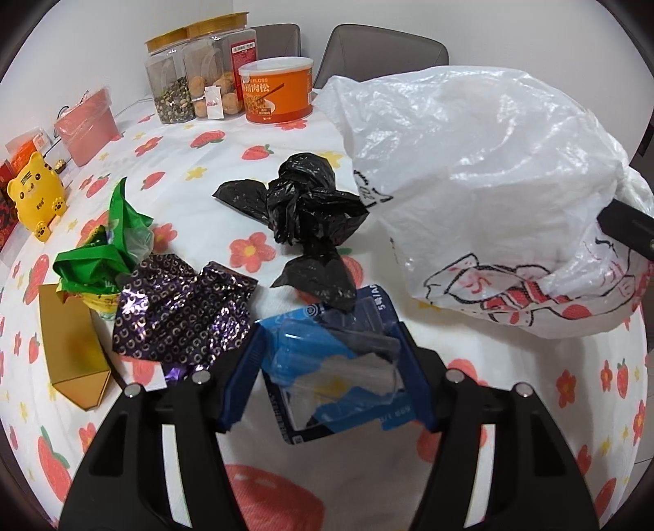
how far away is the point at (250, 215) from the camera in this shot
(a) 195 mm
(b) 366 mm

(a) 195 mm

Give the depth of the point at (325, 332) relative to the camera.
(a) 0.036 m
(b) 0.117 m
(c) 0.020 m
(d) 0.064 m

(b) 0.117 m

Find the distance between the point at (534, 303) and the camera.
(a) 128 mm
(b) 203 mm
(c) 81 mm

(c) 81 mm

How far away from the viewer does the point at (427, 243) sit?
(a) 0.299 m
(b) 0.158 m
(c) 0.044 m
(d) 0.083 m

(d) 0.083 m

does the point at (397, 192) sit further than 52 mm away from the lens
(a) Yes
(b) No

(a) Yes

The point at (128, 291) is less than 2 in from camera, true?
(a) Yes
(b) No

(b) No

